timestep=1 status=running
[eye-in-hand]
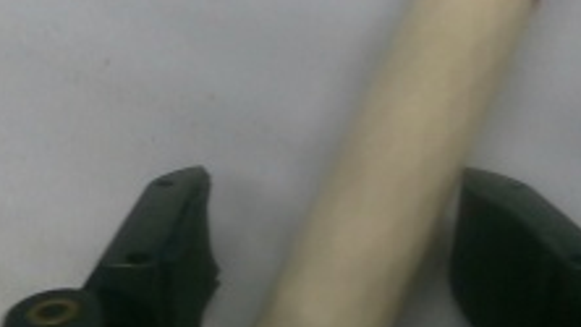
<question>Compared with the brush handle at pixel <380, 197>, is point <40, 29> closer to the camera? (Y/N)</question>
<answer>N</answer>
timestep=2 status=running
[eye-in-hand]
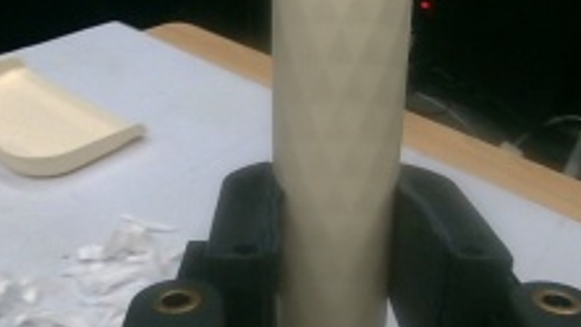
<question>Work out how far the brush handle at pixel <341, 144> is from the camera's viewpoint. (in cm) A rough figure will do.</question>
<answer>9</answer>
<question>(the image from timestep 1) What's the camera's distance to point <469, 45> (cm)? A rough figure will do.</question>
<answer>11</answer>
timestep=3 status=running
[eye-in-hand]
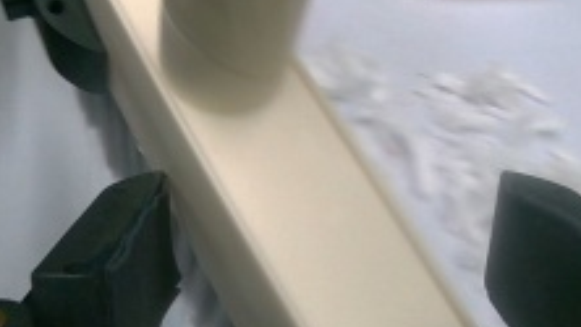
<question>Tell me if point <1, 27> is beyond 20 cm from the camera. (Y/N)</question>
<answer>Y</answer>
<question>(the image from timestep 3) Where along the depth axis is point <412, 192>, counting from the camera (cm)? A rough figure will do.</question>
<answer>25</answer>
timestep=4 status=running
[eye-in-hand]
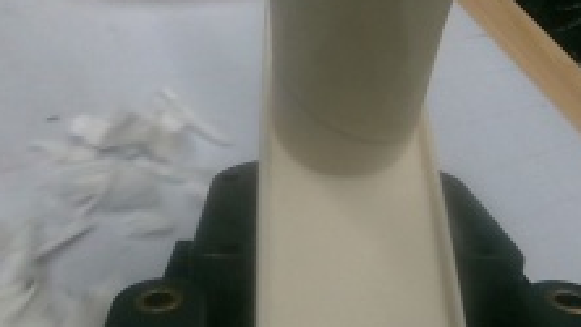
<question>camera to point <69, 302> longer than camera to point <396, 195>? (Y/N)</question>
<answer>Y</answer>
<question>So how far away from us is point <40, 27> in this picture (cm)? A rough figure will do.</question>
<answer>25</answer>
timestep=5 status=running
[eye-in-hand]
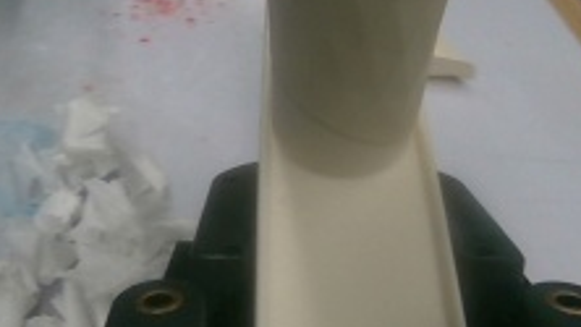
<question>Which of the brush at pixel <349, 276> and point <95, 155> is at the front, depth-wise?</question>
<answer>brush at pixel <349, 276></answer>
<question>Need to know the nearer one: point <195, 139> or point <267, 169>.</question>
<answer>point <267, 169></answer>
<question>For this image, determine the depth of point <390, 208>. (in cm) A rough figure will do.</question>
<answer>9</answer>
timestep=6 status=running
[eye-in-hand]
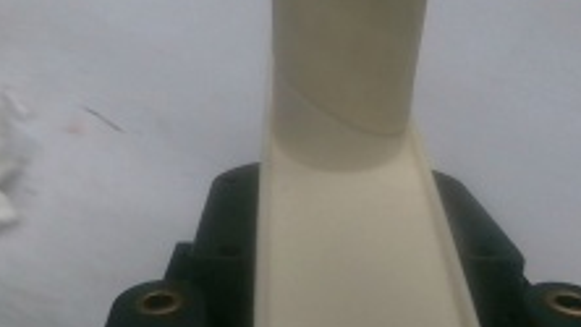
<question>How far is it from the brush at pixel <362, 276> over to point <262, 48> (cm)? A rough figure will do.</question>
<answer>23</answer>
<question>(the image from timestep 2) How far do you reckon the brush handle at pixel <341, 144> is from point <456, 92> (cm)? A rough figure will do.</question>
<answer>198</answer>
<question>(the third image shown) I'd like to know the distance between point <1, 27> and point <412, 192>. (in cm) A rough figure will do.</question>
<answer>21</answer>
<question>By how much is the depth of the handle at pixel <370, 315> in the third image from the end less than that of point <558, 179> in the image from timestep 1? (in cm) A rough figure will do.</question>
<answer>4</answer>
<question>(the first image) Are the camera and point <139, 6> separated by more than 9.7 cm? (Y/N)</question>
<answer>Y</answer>
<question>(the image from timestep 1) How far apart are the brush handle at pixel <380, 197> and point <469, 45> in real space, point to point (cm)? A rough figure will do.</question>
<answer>3</answer>
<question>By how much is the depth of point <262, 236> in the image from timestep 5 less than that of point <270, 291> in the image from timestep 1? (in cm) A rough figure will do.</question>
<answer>2</answer>
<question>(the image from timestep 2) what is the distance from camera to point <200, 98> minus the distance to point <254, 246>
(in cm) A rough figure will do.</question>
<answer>45</answer>
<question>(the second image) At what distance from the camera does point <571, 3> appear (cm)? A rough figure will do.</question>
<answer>157</answer>
